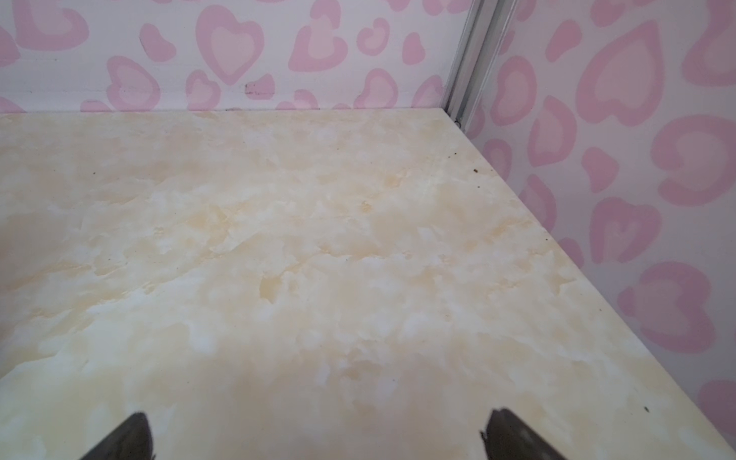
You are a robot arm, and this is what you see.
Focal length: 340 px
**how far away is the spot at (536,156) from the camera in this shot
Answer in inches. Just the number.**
15.8

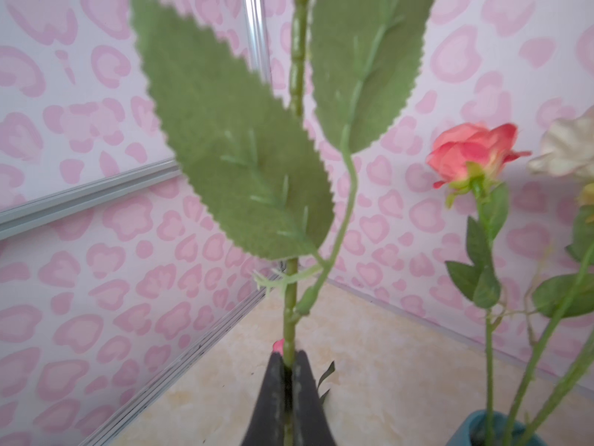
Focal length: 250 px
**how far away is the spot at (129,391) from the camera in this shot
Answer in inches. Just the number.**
21.1

